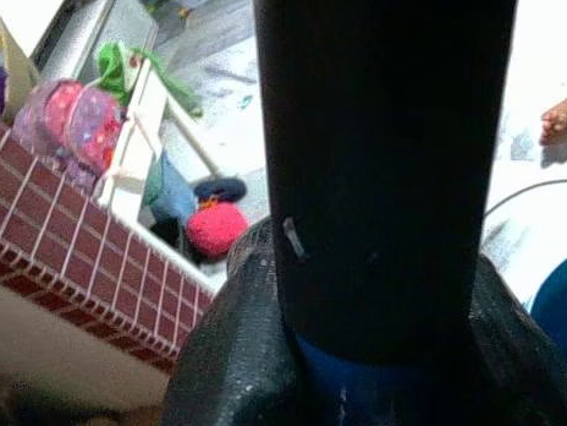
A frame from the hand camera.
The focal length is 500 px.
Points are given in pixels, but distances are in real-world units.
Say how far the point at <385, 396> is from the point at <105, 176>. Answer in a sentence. The distance is about 960 millimeters.
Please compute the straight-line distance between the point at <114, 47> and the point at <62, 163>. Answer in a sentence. That's roughly 321 millimeters.
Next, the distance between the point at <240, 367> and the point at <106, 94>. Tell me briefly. Somewhere around 1092 millimeters.
